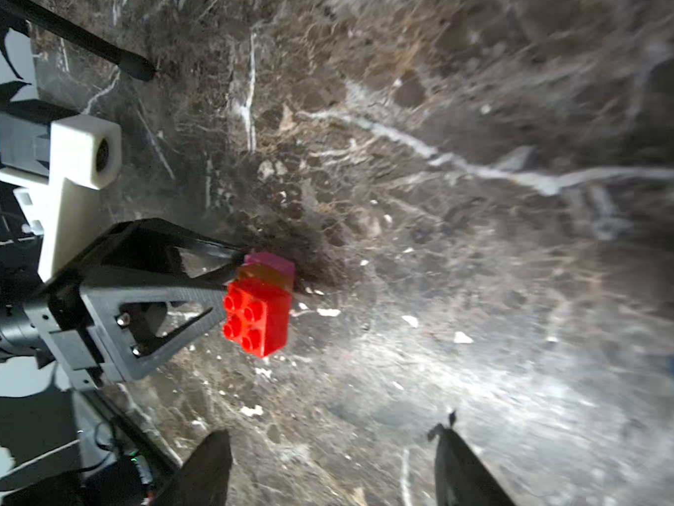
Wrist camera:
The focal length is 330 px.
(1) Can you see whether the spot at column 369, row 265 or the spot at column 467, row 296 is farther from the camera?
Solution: The spot at column 369, row 265.
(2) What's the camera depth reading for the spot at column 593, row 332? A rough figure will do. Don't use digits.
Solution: Fourteen centimetres.
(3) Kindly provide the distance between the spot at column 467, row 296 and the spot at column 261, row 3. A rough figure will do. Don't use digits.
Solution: Twenty-one centimetres.
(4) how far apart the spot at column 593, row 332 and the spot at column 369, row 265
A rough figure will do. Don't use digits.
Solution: Eleven centimetres.
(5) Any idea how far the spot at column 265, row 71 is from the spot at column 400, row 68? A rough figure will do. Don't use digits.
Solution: Ten centimetres.
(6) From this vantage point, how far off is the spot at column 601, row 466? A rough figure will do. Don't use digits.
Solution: Fifteen centimetres.
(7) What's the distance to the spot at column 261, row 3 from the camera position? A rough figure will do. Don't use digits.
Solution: Twenty-two centimetres.
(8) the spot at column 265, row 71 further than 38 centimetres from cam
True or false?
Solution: False.
